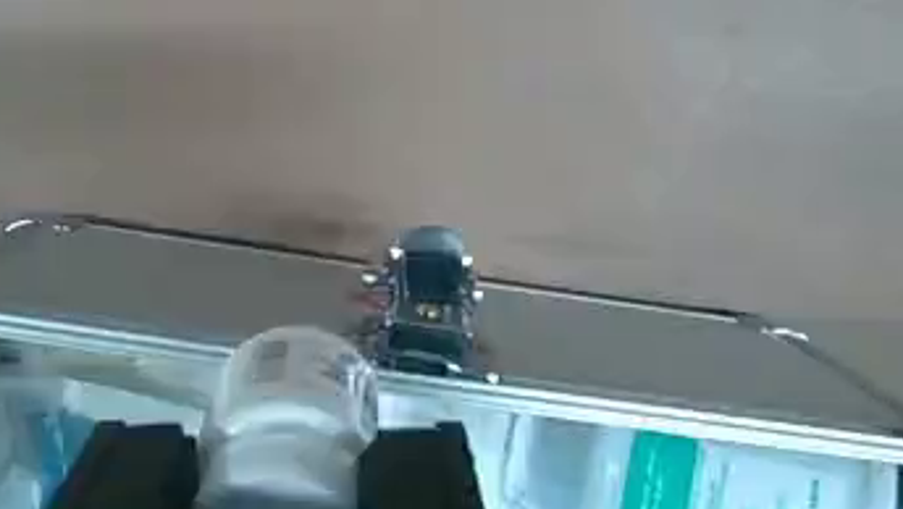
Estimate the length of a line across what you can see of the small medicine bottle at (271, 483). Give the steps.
Physical size: about 2.0 cm
Edges: (202, 475), (355, 494)
Apparent size = sqrt((355 - 202)^2 + (494 - 475)^2) = 154 px
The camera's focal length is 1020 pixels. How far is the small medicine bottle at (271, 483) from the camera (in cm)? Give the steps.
Distance = focal length * physical size / apparent size = 1020 * 2.0 / 154 = 13.2 cm
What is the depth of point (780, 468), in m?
0.219
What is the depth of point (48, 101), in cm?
32.8
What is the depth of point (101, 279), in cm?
26.1
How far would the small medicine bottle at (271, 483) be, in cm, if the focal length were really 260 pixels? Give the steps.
Distance = focal length * physical size / apparent size = 260 * 2.0 / 154 = 3.4 cm
